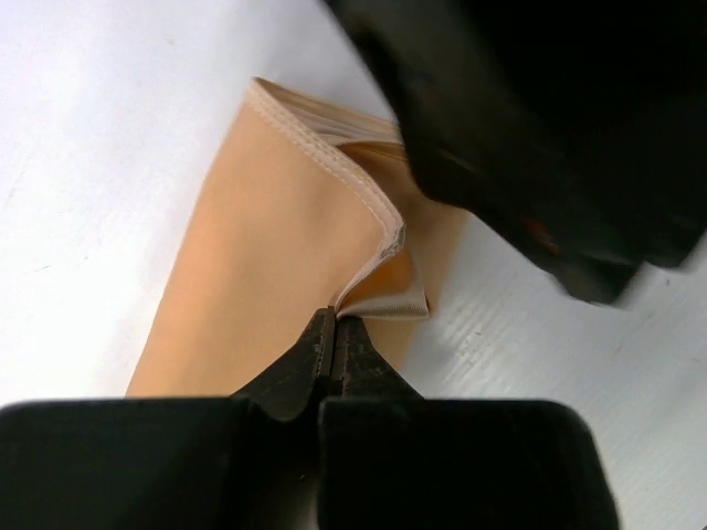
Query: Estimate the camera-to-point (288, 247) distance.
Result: Point (288, 247) is at a depth of 163 millimeters.
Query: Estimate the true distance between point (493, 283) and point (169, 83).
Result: The straight-line distance between point (493, 283) and point (169, 83) is 150 millimeters.
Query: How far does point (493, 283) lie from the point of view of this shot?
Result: Measured from the camera, point (493, 283) is 167 millimeters away.
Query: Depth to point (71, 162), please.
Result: The depth of point (71, 162) is 180 millimeters.
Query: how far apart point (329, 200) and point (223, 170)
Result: A string stretched from point (329, 200) to point (223, 170) would measure 46 millimeters.
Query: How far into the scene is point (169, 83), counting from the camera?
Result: The distance between the lens and point (169, 83) is 170 millimeters.
